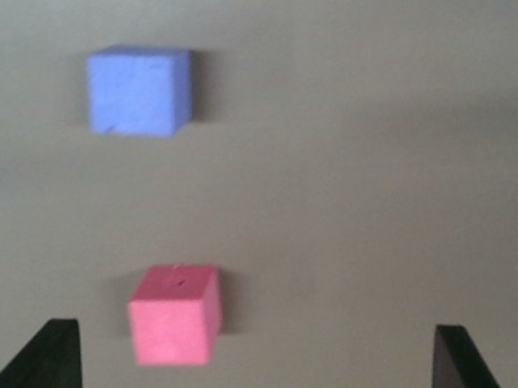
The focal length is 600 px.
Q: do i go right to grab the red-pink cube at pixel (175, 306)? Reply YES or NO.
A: NO
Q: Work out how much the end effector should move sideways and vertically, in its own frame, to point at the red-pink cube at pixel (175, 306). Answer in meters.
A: left 0.086; down 0.105
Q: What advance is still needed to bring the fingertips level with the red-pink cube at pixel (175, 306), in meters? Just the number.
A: 0.306
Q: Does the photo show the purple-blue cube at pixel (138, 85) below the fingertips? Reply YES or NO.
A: NO
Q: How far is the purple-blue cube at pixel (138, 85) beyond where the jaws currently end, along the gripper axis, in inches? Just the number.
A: 10.9
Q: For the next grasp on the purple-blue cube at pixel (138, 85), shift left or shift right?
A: left
